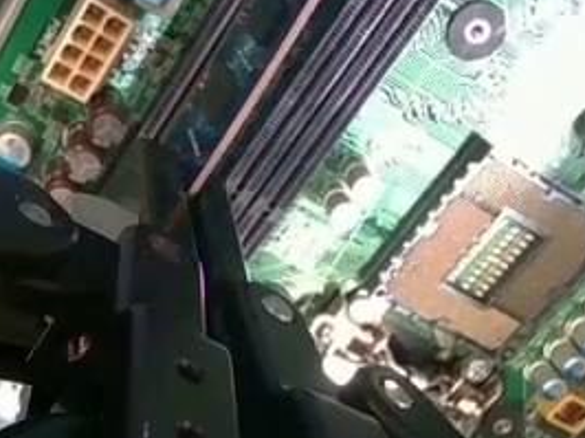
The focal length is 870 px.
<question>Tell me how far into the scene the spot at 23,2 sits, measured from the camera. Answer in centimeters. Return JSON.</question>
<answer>{"estimate_cm": 16.2}</answer>
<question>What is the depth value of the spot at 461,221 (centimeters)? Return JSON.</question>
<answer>{"estimate_cm": 20.1}</answer>
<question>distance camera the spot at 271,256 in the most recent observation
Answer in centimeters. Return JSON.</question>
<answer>{"estimate_cm": 19.7}</answer>
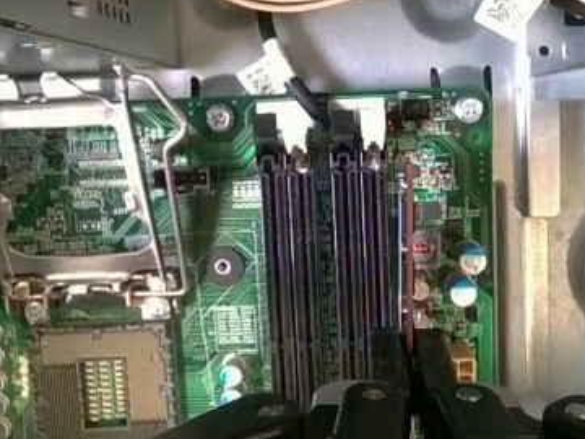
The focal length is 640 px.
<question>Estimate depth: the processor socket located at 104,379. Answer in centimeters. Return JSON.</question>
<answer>{"estimate_cm": 20.2}</answer>
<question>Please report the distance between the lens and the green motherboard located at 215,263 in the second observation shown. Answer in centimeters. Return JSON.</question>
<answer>{"estimate_cm": 19.4}</answer>
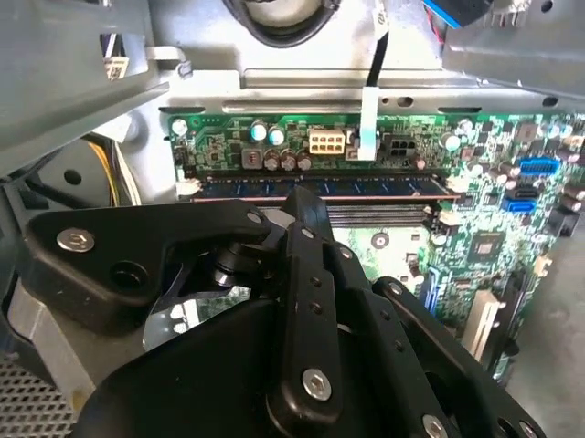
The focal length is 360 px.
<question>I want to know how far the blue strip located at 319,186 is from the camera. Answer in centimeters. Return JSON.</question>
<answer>{"estimate_cm": 19.1}</answer>
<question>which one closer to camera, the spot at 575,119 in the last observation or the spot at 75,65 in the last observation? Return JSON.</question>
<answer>{"estimate": "spot at 75,65 in the last observation"}</answer>
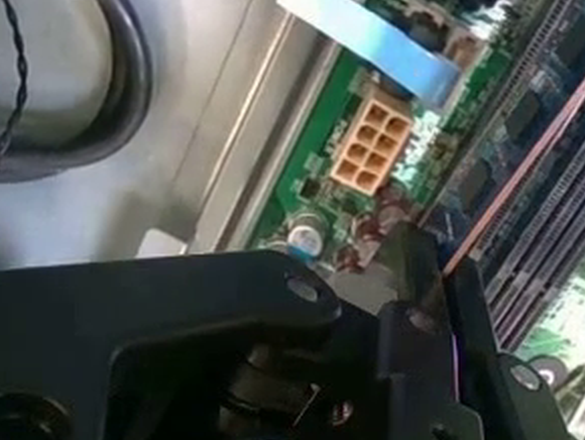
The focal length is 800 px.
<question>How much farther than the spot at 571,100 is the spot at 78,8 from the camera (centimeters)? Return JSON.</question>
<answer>{"estimate_cm": 2.8}</answer>
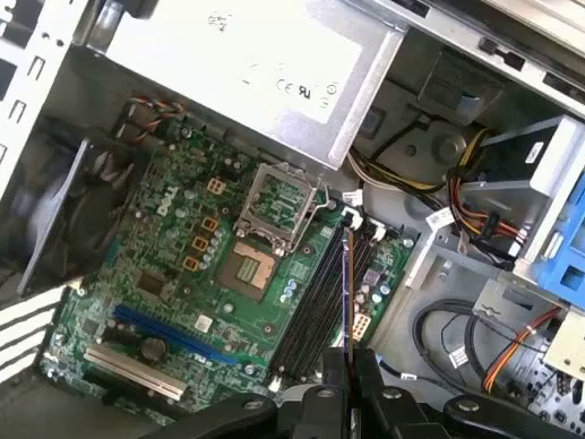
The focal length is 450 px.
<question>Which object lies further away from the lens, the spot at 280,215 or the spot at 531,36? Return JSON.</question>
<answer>{"estimate": "spot at 280,215"}</answer>
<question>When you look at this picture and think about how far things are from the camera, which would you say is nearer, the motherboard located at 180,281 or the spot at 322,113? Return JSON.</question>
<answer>{"estimate": "spot at 322,113"}</answer>
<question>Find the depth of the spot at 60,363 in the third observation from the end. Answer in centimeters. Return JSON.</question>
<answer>{"estimate_cm": 6.2}</answer>
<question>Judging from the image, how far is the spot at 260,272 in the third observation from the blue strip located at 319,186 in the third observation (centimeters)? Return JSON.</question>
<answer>{"estimate_cm": 8.9}</answer>
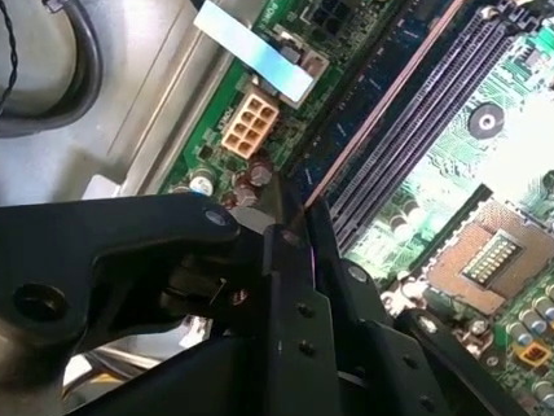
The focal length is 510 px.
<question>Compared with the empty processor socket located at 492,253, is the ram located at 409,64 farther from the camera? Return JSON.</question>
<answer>{"estimate": false}</answer>
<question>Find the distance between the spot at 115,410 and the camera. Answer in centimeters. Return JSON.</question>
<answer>{"estimate_cm": 6.4}</answer>
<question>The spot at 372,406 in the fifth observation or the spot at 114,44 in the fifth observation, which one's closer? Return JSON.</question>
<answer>{"estimate": "spot at 372,406 in the fifth observation"}</answer>
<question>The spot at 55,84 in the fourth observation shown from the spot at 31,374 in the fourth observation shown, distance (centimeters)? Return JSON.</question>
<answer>{"estimate_cm": 12.5}</answer>
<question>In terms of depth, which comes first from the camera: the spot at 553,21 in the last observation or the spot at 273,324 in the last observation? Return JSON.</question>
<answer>{"estimate": "spot at 273,324 in the last observation"}</answer>
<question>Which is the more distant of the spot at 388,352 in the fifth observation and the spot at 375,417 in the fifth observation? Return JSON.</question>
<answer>{"estimate": "spot at 388,352 in the fifth observation"}</answer>
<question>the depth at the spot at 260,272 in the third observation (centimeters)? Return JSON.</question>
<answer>{"estimate_cm": 11.1}</answer>
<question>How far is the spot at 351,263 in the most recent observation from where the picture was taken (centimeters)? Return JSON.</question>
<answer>{"estimate_cm": 13.3}</answer>
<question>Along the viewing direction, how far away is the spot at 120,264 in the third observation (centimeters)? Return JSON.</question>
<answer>{"estimate_cm": 7.0}</answer>
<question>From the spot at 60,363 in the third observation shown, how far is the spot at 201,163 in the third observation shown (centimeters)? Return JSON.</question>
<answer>{"estimate_cm": 15.3}</answer>
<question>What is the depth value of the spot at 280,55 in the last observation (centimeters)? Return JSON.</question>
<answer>{"estimate_cm": 13.7}</answer>
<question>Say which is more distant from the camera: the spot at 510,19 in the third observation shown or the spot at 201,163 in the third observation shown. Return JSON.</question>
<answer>{"estimate": "spot at 201,163 in the third observation shown"}</answer>
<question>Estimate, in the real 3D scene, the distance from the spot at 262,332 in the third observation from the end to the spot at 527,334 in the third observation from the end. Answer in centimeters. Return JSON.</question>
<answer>{"estimate_cm": 9.8}</answer>
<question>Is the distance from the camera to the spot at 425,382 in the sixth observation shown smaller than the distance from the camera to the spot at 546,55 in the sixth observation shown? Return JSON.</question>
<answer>{"estimate": true}</answer>
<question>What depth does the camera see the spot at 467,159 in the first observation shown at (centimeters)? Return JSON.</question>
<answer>{"estimate_cm": 19.5}</answer>
